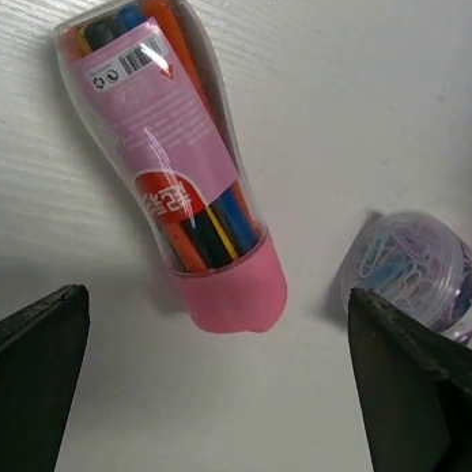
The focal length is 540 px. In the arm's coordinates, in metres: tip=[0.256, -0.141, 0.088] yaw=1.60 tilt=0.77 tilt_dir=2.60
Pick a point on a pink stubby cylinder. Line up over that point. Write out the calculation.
Pink stubby cylinder: at (170, 193)
Spot straight below the gripper: (152, 251)
Gap right in the image ≈ 0.002 m
Gap up in the image ≈ 0.024 m
Image right, in the arm's axes = (cos(yaw), sin(yaw)) = (cos(1.60), sin(1.60)) = (-0.029, 1.000)
Image up, in the arm's axes = (-sin(yaw), cos(yaw)) = (-1.000, -0.029)
Move = gap right × image right + gap up × image up = 0.002 × (-0.029, 1.000) + 0.024 × (-1.000, -0.029) = (-0.024, 0.001) m
Goal = tip + move = (0.256, -0.141) + (-0.024, 0.001) = (0.232, -0.140) m
Distance to move = √((-0.024)² + 0.001²) = 0.024 m
Lined up to begin with (within 0.02 m)? 0.024 ≥ 0.02, so no
